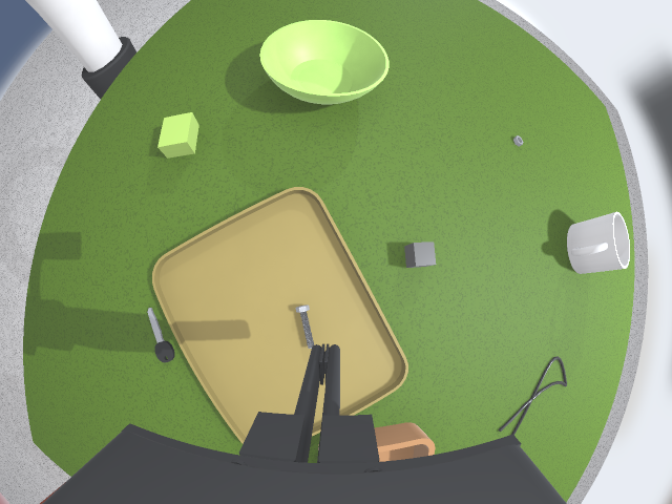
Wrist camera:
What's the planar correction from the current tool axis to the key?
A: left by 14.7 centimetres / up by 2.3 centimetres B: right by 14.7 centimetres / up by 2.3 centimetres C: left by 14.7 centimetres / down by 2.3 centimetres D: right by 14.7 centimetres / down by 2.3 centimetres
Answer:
C
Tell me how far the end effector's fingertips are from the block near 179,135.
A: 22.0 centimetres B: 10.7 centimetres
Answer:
A
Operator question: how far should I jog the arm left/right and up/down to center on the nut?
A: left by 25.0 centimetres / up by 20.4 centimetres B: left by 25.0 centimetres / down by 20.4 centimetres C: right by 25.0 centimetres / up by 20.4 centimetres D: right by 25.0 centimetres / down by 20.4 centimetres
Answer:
C
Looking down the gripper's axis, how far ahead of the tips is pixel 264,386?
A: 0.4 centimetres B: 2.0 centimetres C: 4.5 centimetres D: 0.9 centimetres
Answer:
C
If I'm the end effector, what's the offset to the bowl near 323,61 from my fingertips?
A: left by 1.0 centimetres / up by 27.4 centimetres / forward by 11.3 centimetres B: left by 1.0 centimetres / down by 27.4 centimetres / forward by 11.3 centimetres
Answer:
A
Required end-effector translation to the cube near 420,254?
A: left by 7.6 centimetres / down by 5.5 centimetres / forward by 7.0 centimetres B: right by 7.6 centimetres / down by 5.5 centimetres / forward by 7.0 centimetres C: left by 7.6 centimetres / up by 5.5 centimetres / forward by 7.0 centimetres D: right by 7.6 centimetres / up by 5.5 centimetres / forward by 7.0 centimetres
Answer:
D
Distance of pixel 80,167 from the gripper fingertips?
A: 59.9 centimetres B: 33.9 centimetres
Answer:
B
